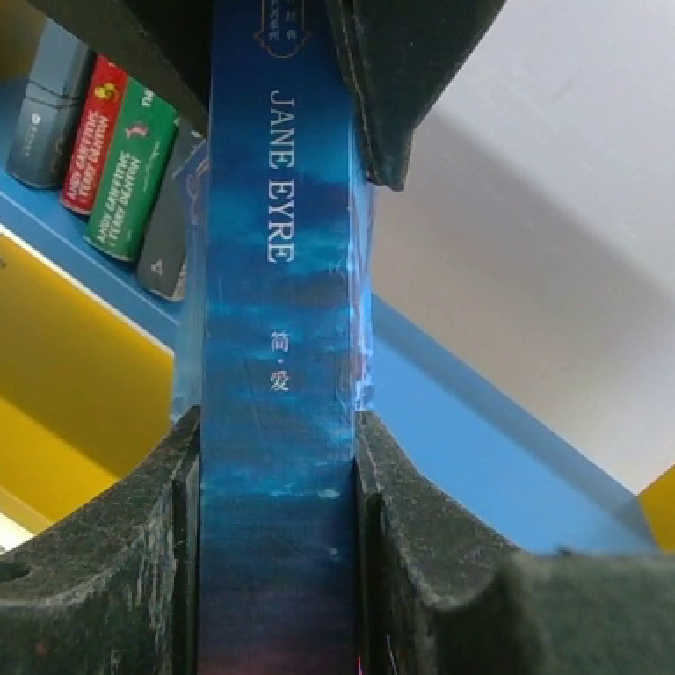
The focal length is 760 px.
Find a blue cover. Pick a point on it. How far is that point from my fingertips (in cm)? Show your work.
Where the fingertips would meet: at (281, 421), depth ≈ 14.9 cm
Blue cover: at (287, 197), depth ≈ 12.3 cm
Ahead = object depth - fingertip depth = 12.3 - 14.9 = -2.6 cm
Right of the fingertips ≈ 0.2 cm
Down from the fingertips ≈ -3.9 cm
Straight-line distance = √(ahead² + right² + down²) = √((-2.6)² + 0.2² + (-3.9)²) = 4.7 cm
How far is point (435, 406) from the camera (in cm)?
43.6
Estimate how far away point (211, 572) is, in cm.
11.0
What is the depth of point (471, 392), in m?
0.493
